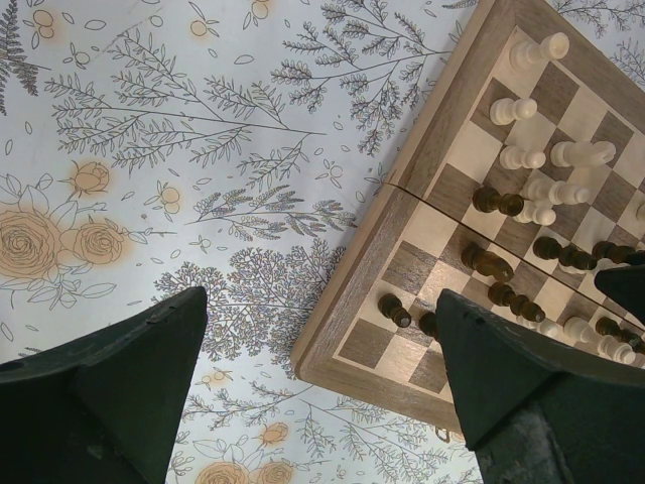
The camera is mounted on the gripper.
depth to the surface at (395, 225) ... 25cm
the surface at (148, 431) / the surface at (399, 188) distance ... 19cm
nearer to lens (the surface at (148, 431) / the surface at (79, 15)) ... The surface at (148, 431)
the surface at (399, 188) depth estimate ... 25cm
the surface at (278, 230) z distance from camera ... 26cm
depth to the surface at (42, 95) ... 21cm
